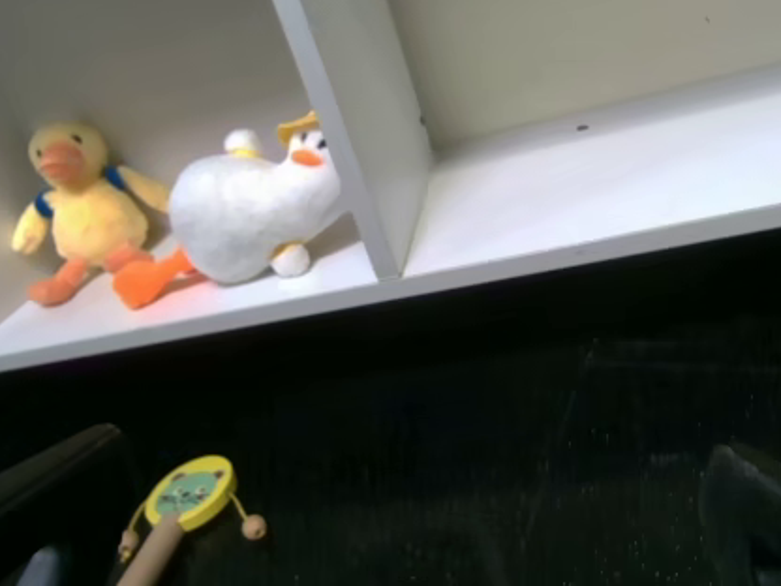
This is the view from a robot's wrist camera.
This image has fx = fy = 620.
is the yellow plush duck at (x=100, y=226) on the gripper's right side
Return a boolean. False
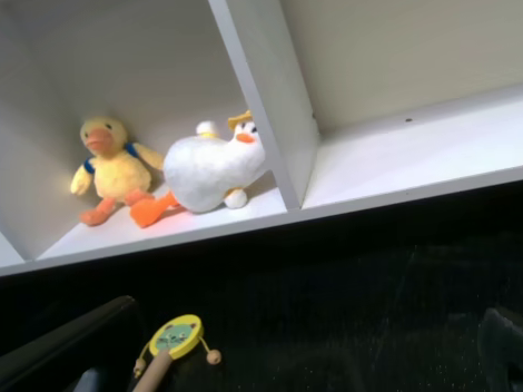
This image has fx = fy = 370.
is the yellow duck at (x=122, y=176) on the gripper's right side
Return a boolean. False
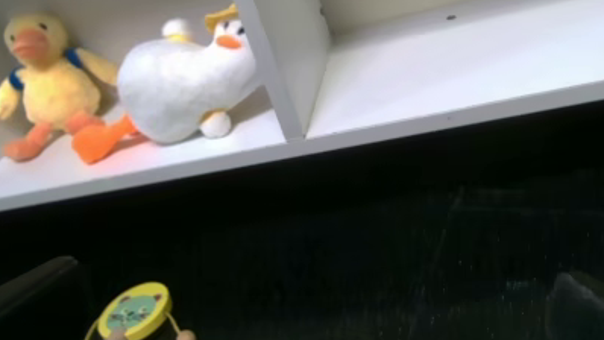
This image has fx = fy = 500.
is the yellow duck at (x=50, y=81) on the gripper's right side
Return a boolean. False
